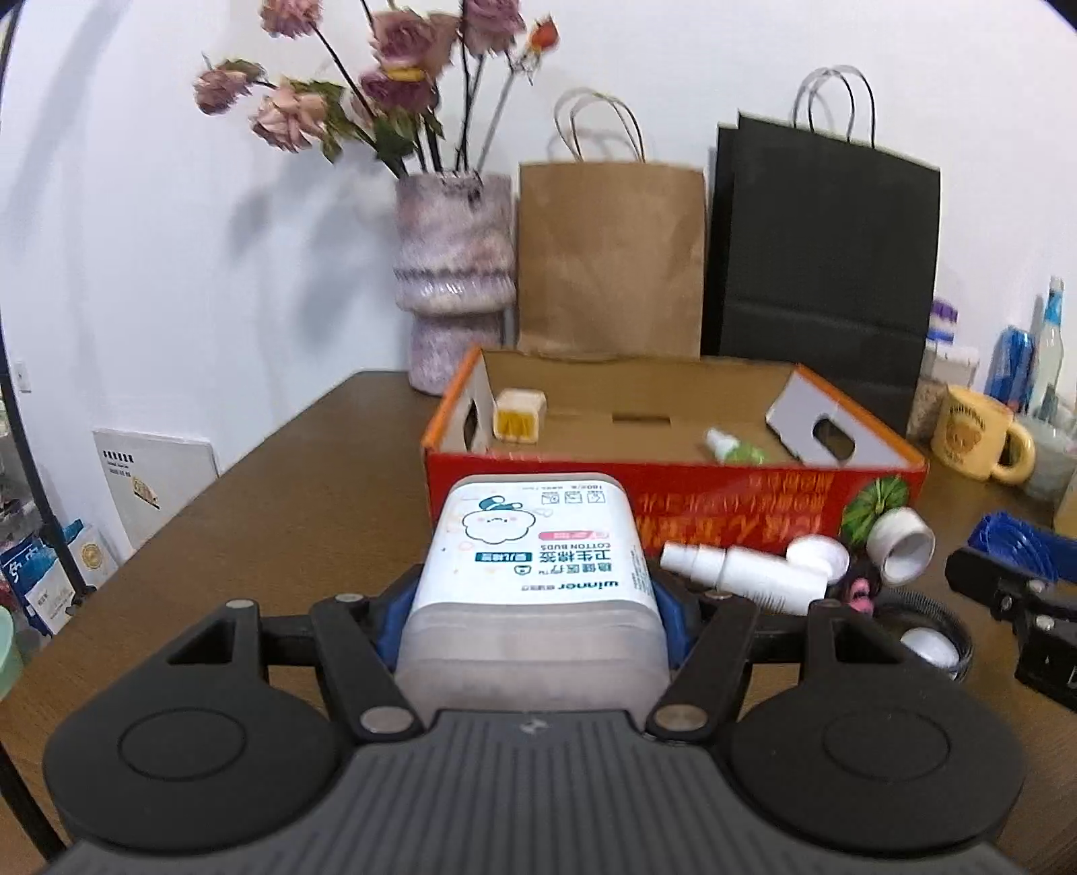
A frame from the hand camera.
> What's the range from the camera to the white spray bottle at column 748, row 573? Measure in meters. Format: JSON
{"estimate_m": 0.249}
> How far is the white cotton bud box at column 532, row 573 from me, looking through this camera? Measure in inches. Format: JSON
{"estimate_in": 4.7}
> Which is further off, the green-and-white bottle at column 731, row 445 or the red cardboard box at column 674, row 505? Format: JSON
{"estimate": "green-and-white bottle"}
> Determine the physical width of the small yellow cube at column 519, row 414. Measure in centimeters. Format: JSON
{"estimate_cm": 4.3}
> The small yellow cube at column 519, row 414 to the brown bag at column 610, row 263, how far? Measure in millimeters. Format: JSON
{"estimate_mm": 207}
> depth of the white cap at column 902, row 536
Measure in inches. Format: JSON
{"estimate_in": 9.8}
